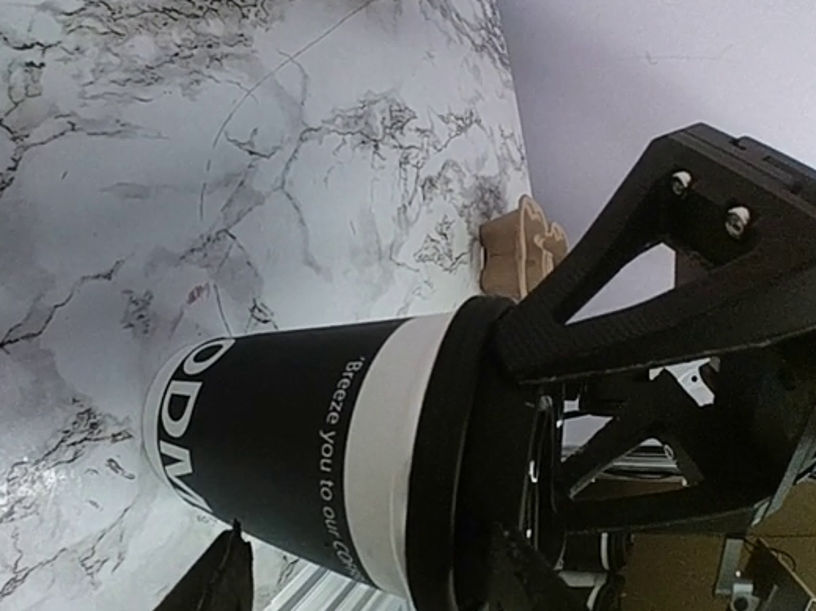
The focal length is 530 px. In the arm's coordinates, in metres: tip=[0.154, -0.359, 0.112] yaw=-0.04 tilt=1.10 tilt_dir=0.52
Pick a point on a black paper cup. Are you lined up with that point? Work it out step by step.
Black paper cup: at (340, 440)
Spot straight below the gripper: (88, 460)
Offset right in the image ≈ 0.012 m
Offset up in the image ≈ 0.020 m
Image right, in the arm's axes = (cos(yaw), sin(yaw)) = (cos(-0.04), sin(-0.04)) = (0.999, -0.040)
Image up, in the arm's axes = (-sin(yaw), cos(yaw)) = (0.040, 0.999)
Move = offset right × image right + offset up × image up = 0.012 × (0.999, -0.040) + 0.020 × (0.040, 0.999) = (0.013, 0.019) m
Goal = tip + move = (0.154, -0.359) + (0.013, 0.019) = (0.167, -0.340) m
Length of the move = √(0.013² + 0.019²) = 0.023 m
Lined up (within 0.02 m)? 0.023 ≥ 0.02, so no
